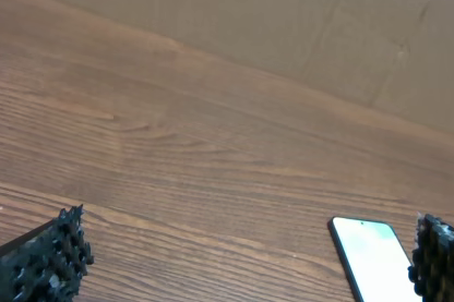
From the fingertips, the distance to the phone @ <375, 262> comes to 28.1 centimeters.
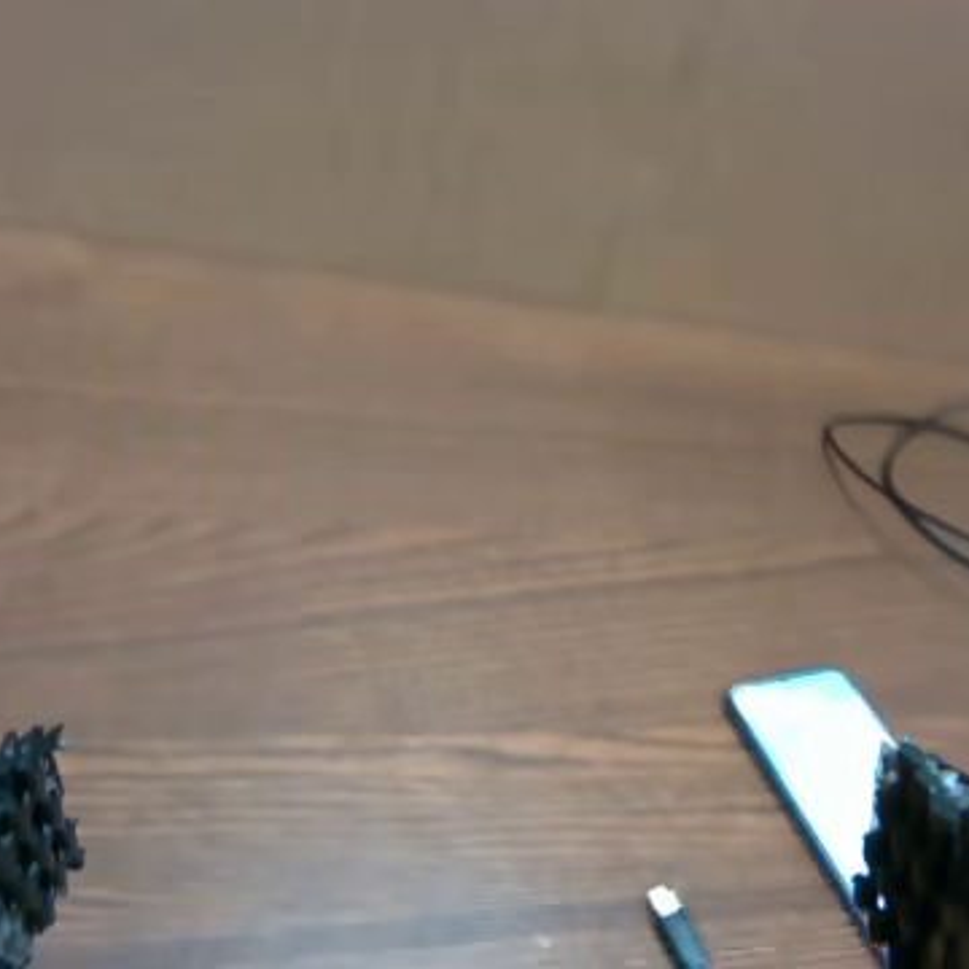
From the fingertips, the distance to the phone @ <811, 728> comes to 36.1 centimeters.
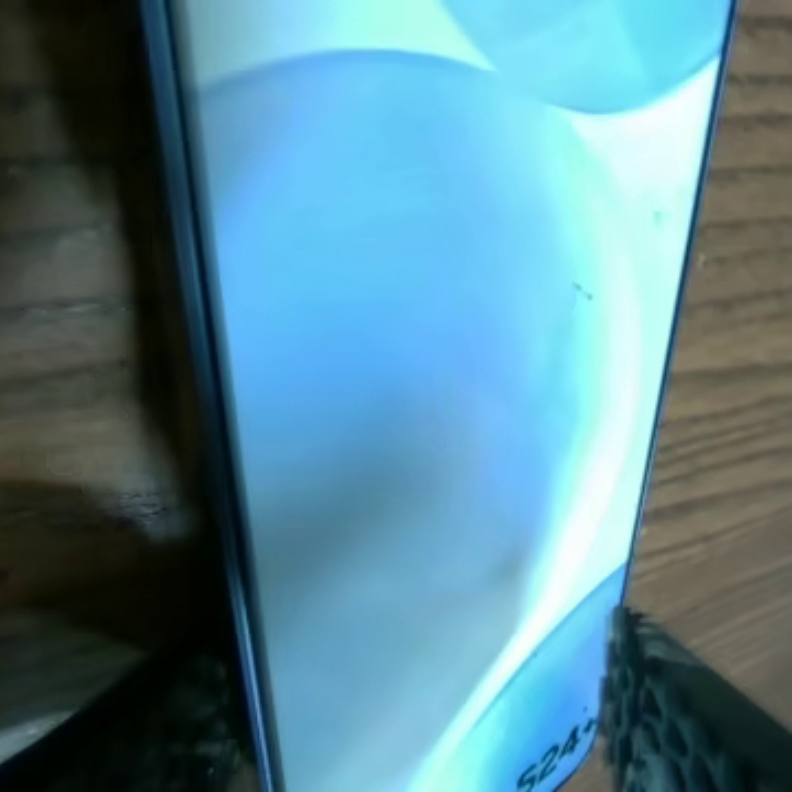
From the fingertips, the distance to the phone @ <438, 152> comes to 6.3 centimeters.
